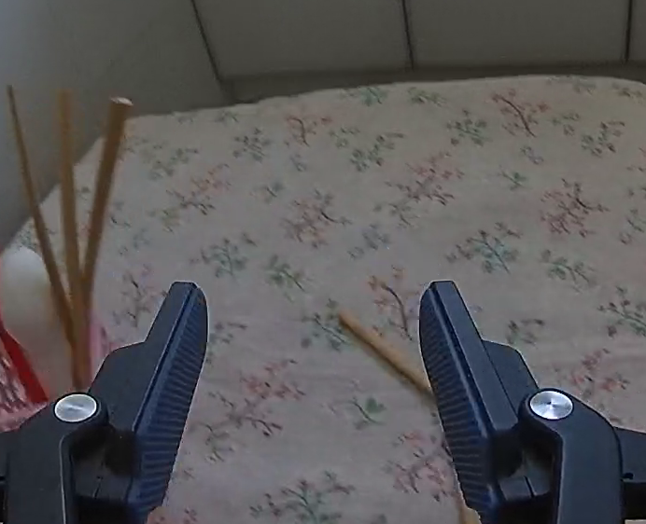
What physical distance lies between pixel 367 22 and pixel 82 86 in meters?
0.510

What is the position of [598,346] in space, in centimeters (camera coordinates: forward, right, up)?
(33.3, 17.3, -6.0)

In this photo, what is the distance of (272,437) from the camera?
344 millimetres

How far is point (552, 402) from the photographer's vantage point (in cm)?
8.2

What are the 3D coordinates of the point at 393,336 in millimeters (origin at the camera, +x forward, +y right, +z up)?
(378, 46, -50)

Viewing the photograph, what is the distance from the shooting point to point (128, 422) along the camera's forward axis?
8.1cm

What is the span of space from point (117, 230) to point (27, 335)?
22.3 cm

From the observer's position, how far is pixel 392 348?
14.49 inches

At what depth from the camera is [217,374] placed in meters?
0.382

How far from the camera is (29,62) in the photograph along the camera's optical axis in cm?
63.4

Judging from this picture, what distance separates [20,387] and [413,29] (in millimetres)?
872

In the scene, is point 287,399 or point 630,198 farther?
point 630,198

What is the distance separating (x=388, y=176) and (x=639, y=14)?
689mm

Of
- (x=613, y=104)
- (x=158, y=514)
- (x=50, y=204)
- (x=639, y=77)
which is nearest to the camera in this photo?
(x=158, y=514)

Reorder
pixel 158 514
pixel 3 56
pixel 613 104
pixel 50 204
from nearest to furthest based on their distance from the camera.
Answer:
pixel 158 514 < pixel 613 104 < pixel 50 204 < pixel 3 56

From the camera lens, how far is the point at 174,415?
94 mm

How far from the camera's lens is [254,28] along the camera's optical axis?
101.7cm

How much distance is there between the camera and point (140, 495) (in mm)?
74

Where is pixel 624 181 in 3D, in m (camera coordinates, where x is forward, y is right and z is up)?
(0.410, 0.242, 0.055)

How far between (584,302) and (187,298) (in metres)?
0.316

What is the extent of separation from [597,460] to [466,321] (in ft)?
0.133

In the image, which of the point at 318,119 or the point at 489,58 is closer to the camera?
the point at 318,119
